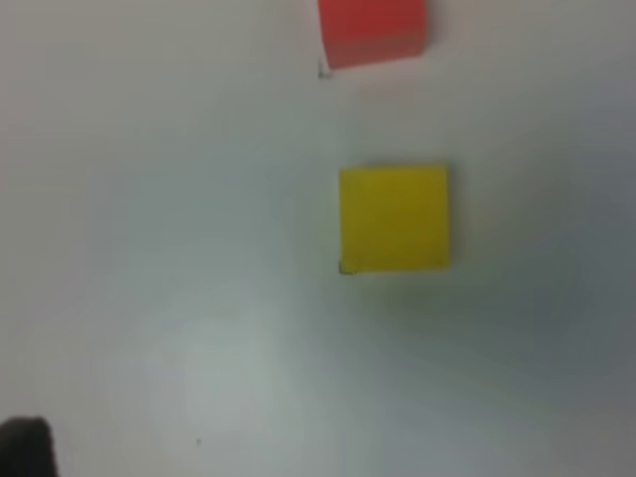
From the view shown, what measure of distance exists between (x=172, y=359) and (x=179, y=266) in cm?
4.0

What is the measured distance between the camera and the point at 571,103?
0.310m

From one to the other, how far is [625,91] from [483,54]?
0.060m

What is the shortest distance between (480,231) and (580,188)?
0.044m

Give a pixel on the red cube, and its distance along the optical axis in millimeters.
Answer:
(370,15), 279 millimeters

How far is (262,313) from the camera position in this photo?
31.3cm

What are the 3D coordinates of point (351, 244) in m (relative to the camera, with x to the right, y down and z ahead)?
(0.013, 0.002, 0.275)

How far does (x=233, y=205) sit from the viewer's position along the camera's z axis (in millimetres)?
315

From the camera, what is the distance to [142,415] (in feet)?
1.030

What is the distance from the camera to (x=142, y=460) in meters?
0.316

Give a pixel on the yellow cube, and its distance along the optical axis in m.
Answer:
(396, 219), 0.274 m

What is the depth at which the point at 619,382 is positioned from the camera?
30.0 cm

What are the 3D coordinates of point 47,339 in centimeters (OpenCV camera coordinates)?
(-11.7, 4.4, 31.6)

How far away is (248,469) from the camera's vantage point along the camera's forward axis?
0.312 meters

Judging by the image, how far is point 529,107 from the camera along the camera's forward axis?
1.020 ft

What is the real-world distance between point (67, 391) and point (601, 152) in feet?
0.810
